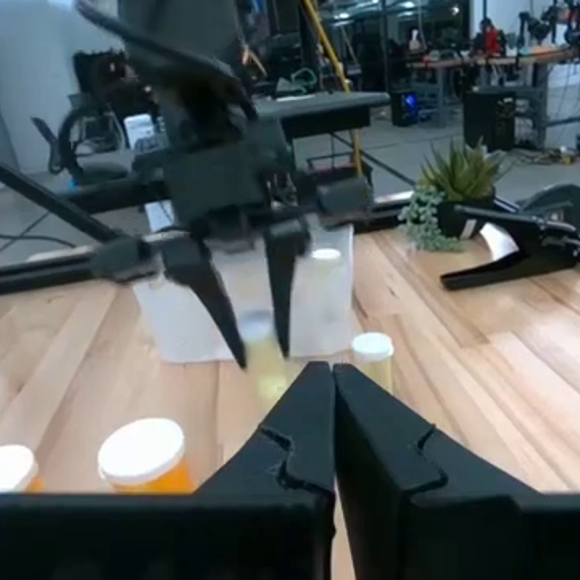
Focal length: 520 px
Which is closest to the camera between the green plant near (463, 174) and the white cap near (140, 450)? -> white cap
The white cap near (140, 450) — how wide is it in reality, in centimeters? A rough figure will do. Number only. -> 4
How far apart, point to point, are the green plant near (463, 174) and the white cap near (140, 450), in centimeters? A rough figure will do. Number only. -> 51
